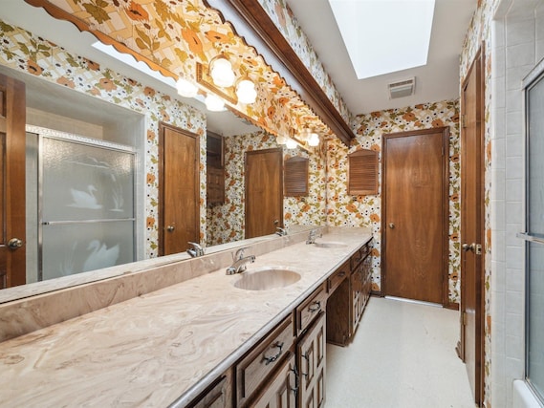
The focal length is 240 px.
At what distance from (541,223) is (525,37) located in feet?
2.75

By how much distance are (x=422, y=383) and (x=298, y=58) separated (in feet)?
7.49

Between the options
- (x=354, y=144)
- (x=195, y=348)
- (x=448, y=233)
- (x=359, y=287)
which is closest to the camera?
(x=195, y=348)

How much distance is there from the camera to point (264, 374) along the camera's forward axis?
2.67ft

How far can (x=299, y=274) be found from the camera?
53.6 inches

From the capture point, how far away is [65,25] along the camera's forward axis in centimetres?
79

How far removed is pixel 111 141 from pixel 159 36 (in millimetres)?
560

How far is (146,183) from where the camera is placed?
1063 millimetres

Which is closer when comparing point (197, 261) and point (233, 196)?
point (197, 261)

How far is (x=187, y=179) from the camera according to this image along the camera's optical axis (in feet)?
4.17

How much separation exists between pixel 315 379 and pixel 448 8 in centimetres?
231

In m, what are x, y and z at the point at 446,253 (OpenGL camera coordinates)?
(2.06, -0.59, -2.75)

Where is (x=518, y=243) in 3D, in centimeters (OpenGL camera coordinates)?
(113, -18, -105)

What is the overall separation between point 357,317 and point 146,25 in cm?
256

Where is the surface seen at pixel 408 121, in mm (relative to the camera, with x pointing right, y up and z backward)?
(1723, 1031, -2960)

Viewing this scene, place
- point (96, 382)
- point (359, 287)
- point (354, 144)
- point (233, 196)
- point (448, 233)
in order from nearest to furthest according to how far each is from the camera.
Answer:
1. point (96, 382)
2. point (233, 196)
3. point (359, 287)
4. point (448, 233)
5. point (354, 144)

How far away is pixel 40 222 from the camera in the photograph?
744 millimetres

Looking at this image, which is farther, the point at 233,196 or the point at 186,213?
the point at 233,196

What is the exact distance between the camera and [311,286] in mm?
1143

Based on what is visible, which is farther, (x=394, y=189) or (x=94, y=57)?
(x=394, y=189)

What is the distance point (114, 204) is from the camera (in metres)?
0.94

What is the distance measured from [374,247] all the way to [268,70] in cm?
256

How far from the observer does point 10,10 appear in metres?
0.67
